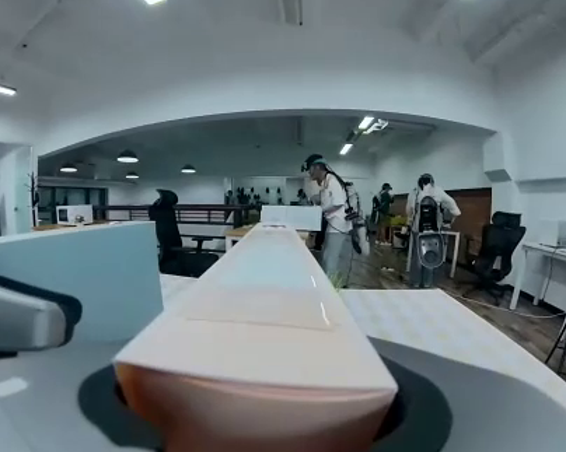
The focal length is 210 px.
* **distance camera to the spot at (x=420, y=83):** 2059 millimeters
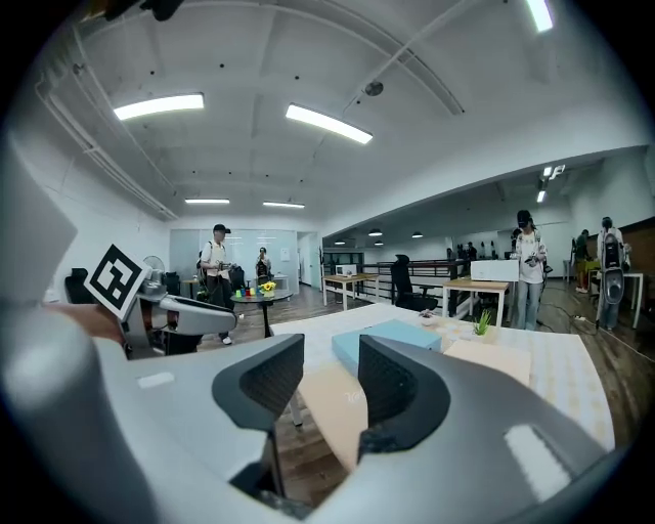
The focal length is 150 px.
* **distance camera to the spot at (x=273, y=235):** 5294 millimeters
